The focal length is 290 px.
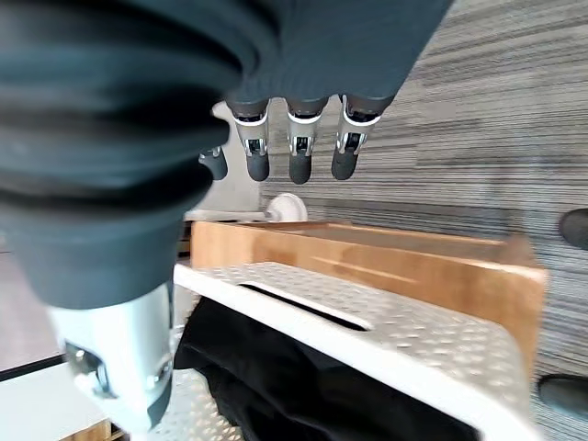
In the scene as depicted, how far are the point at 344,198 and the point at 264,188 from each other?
0.28m

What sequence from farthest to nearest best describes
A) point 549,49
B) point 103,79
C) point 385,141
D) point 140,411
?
point 385,141
point 549,49
point 140,411
point 103,79

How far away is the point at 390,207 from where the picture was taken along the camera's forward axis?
0.66m

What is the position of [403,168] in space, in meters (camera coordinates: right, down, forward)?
(0.270, -0.143, 0.631)

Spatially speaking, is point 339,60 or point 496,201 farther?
point 496,201

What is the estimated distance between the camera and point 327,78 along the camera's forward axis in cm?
8.1

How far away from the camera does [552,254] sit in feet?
1.59

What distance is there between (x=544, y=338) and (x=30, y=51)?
0.69 metres

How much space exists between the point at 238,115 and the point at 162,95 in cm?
8.7

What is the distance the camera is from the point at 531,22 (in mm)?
478

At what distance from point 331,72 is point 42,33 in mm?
65

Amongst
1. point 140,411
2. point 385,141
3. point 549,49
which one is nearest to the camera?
point 140,411

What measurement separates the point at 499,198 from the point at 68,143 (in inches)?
25.71

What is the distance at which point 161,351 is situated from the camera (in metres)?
0.06

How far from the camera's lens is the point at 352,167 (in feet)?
0.64

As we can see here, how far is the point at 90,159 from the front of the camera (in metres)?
0.04

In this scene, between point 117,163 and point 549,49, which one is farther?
point 549,49

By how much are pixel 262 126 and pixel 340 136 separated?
47 millimetres

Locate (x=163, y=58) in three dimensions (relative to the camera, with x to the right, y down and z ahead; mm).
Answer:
(-16, -25, 41)

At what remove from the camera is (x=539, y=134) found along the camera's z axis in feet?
1.60

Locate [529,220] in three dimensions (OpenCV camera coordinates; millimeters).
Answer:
(434, -23, 503)

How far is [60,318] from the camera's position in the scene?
51 millimetres

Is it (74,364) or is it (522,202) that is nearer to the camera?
(74,364)
